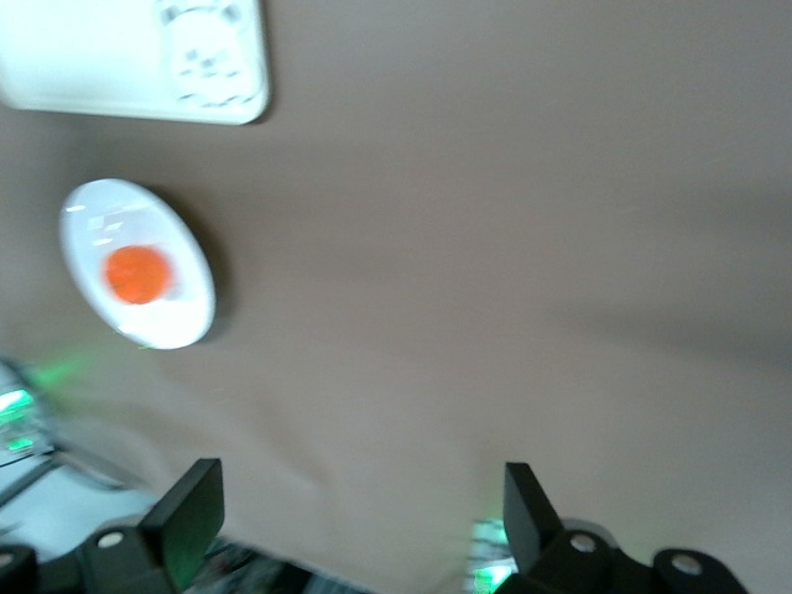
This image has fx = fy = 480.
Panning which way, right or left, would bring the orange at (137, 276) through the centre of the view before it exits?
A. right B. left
B.

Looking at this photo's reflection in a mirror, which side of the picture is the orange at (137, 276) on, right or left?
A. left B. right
B.

